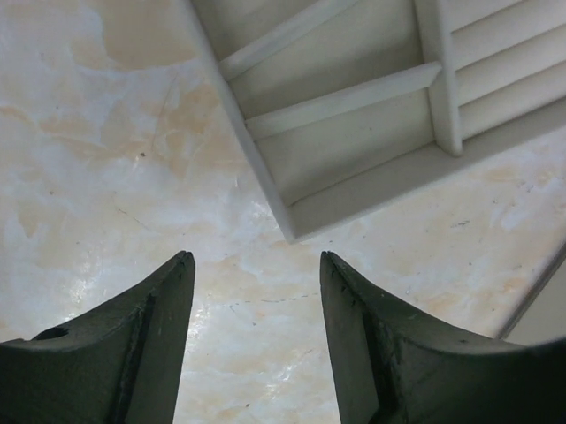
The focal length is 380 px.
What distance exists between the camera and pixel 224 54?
0.152 m

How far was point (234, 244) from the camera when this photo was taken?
0.200 metres

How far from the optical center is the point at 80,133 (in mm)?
155

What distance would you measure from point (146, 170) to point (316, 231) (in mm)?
87

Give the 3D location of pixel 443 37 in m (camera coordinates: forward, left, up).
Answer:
(0.165, -0.067, 0.074)

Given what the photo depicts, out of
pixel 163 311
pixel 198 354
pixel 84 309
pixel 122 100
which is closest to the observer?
pixel 163 311

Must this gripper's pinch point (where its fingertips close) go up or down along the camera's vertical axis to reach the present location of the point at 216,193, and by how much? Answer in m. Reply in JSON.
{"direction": "up", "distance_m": 0.028}

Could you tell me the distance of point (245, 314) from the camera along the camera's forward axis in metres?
0.227

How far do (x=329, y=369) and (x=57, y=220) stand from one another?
7.85 inches

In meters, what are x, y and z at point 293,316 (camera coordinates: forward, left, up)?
(0.236, -0.006, -0.064)

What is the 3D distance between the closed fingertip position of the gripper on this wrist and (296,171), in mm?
55

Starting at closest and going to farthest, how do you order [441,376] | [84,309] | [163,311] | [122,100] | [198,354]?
[441,376] → [163,311] → [122,100] → [84,309] → [198,354]

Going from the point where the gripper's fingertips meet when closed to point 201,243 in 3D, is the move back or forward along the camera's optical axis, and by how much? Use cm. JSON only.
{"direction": "forward", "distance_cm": 4.6}

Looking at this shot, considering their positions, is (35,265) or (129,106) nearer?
(129,106)

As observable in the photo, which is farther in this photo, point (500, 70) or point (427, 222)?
point (427, 222)

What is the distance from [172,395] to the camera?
10.8 cm

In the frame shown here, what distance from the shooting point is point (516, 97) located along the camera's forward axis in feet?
0.617

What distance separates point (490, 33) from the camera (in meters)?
0.170

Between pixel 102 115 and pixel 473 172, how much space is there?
18.3 centimetres

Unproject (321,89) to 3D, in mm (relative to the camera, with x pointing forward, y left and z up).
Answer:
(168, -16, 53)

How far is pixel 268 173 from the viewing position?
180 millimetres

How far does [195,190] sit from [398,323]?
0.405ft

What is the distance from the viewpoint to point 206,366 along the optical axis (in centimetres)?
24.3

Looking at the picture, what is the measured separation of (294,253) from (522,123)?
131 millimetres

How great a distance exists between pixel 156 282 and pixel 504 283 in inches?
9.24

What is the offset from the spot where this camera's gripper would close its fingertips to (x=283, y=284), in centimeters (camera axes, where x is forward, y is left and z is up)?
(7.2, -1.1, -2.3)

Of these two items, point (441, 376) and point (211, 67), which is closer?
point (441, 376)
